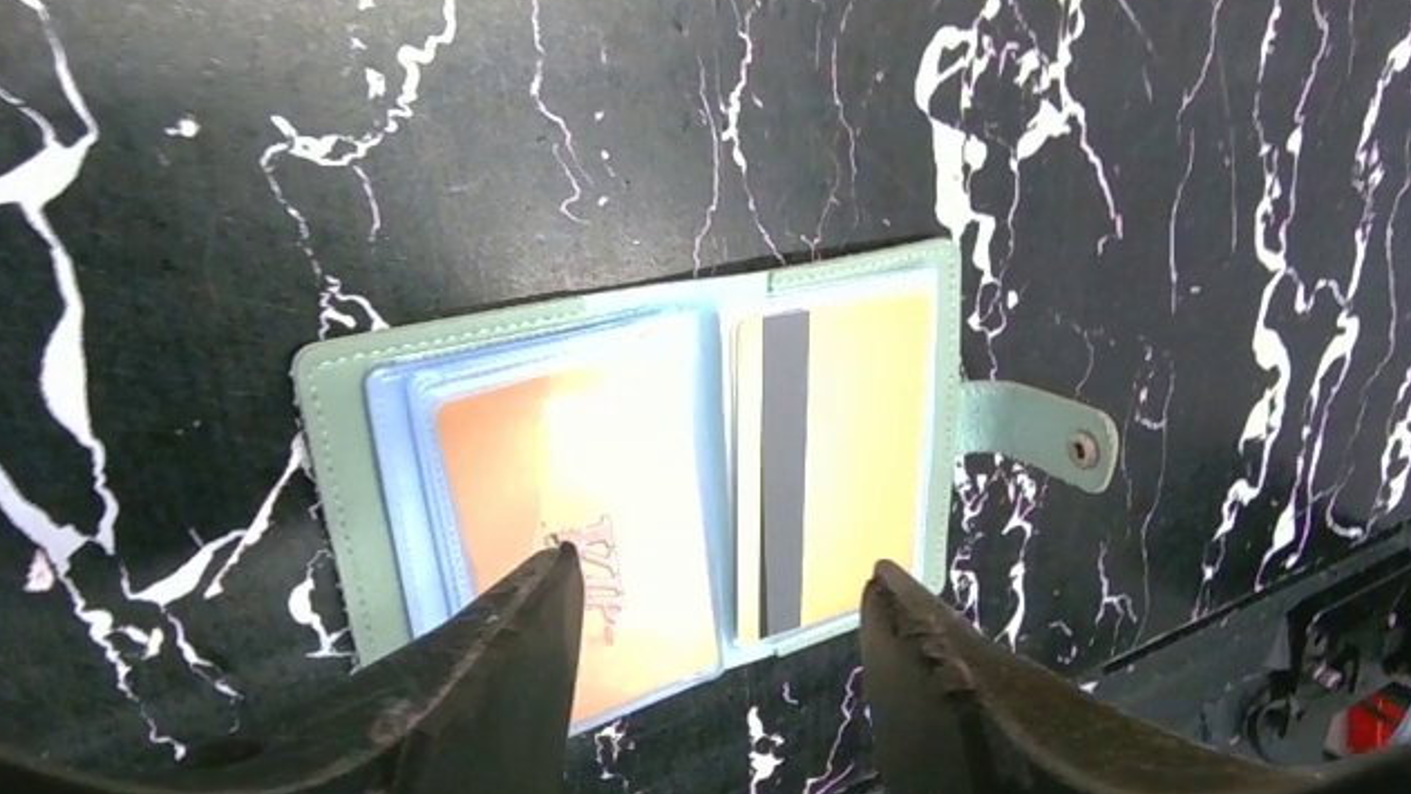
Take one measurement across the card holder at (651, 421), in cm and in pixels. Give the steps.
True size ~ 18.0 cm
Edge pixels: (336, 556), (1106, 414)
Size in pixels = sqrt((1106 - 336)**2 + (556 - 414)**2) = 783 px
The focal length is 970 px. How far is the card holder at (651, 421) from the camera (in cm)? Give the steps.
Distance = focal length * true size / size in pixels = 970 * 18.0 / 783 = 22.3 cm
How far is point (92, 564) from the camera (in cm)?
17.4
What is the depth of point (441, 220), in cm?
18.5
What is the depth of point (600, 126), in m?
0.194
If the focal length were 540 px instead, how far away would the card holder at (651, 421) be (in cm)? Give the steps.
Distance = focal length * true size / size in pixels = 540 * 18.0 / 783 = 12.4 cm
